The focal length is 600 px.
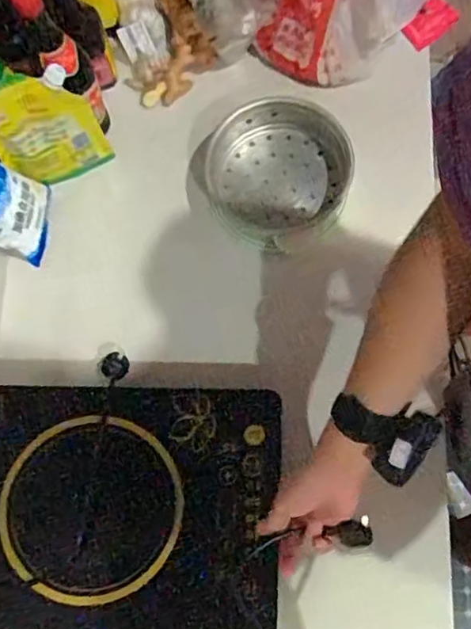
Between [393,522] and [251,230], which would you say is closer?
[393,522]

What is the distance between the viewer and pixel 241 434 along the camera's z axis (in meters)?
0.685

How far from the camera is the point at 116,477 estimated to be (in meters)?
0.686

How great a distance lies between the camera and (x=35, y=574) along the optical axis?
25.72 inches

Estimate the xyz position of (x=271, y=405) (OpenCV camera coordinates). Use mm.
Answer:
(43, 108, 694)

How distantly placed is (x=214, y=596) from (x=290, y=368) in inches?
11.19

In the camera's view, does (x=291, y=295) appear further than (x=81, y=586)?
Yes

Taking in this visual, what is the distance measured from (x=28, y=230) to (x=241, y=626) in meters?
0.544

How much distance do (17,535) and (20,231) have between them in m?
0.370

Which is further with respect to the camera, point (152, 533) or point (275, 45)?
point (275, 45)

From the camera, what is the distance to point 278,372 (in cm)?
75.5

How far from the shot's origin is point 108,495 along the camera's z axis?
0.683m

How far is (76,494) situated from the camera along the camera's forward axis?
26.91 inches

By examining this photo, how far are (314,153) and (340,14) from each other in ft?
0.546

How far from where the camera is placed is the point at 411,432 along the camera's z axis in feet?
1.741

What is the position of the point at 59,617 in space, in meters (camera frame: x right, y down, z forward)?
(-0.188, 0.326, 0.633)

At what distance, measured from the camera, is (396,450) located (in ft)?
1.729

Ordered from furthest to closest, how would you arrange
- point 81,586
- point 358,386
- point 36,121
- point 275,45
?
point 275,45, point 36,121, point 81,586, point 358,386

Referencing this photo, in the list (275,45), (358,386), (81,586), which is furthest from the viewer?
(275,45)

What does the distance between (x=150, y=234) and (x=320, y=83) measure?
1.052ft

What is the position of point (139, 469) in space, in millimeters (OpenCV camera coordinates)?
(-109, 180, 688)

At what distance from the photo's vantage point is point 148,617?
62.9cm

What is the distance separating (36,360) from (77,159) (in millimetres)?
266
